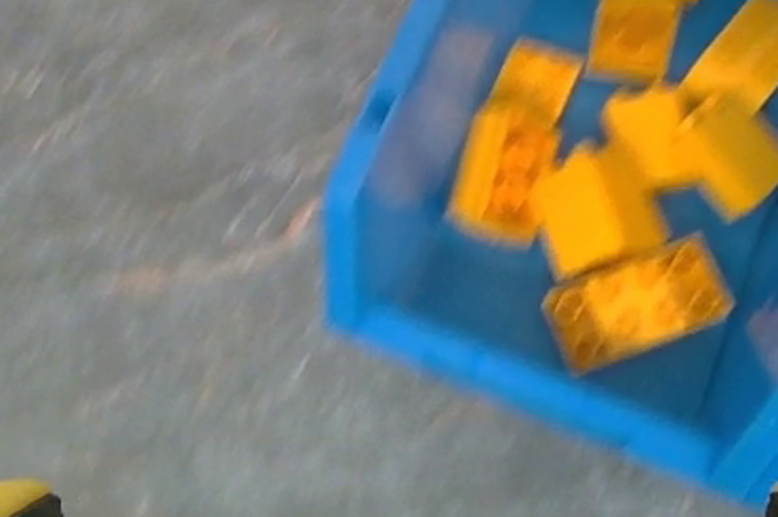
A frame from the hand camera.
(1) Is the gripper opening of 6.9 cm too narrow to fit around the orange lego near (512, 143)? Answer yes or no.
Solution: no
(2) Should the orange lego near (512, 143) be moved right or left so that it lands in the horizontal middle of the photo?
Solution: left
